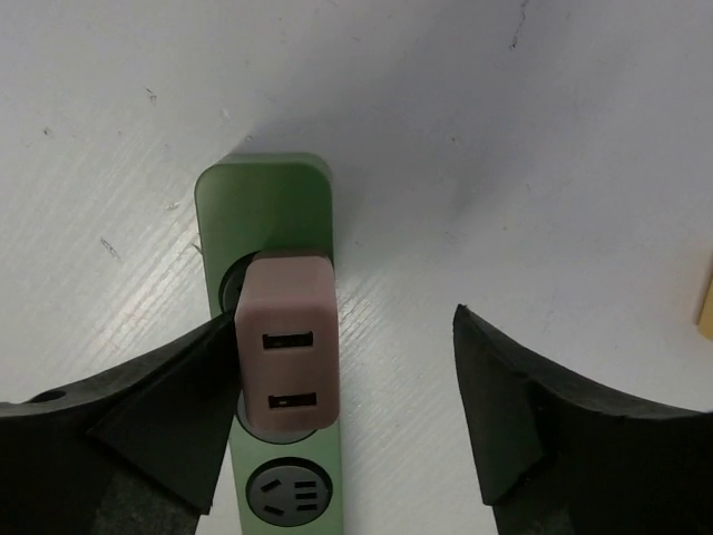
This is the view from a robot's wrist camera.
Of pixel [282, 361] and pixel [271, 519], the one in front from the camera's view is pixel [282, 361].
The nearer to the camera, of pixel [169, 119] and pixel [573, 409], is pixel [573, 409].
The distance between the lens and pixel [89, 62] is 15.2 cm.
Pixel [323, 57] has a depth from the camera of 15.7 cm.
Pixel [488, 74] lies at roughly 16.4 cm from the camera.
